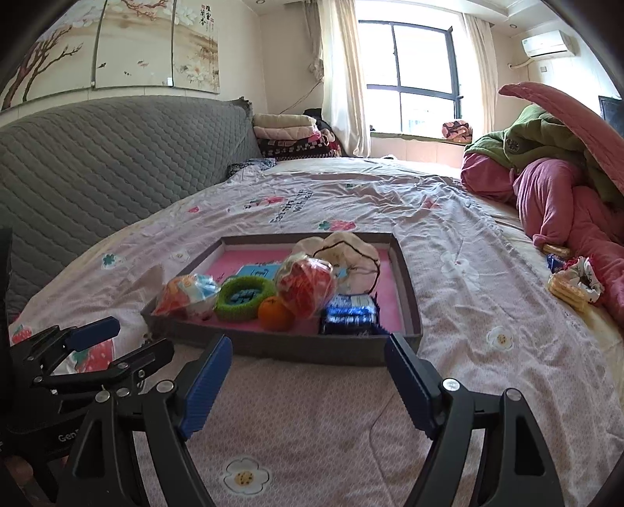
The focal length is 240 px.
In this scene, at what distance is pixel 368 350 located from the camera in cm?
18.5

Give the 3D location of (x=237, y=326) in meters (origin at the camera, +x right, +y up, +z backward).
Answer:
(-0.078, -0.058, -0.245)

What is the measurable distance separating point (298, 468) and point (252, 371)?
9.7cm

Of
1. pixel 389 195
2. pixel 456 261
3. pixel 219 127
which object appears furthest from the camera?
pixel 219 127

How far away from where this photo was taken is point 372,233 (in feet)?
1.201

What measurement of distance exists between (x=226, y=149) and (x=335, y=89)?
1670mm

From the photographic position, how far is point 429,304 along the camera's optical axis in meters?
0.253

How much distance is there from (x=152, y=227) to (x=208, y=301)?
0.494 metres

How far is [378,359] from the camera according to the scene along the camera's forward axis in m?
0.190

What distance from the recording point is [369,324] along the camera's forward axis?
7.80 inches

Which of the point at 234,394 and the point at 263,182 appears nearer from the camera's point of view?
the point at 234,394

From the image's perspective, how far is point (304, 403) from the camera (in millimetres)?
168

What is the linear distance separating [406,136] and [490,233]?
2.617 meters

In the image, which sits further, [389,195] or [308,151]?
[308,151]

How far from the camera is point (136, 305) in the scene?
1.002 ft

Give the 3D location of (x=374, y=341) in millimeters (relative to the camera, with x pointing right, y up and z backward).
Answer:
(51, -55, -181)

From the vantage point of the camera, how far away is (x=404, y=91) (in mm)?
2457

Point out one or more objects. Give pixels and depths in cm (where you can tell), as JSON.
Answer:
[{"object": "cream pouch", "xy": [349, 254], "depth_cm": 26.8}, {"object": "scrunchie", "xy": [591, 292]}, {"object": "grey quilted headboard", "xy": [98, 164]}, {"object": "blue packet", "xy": [349, 314], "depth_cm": 20.8}, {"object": "pink floor", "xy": [395, 305], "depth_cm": 25.5}]
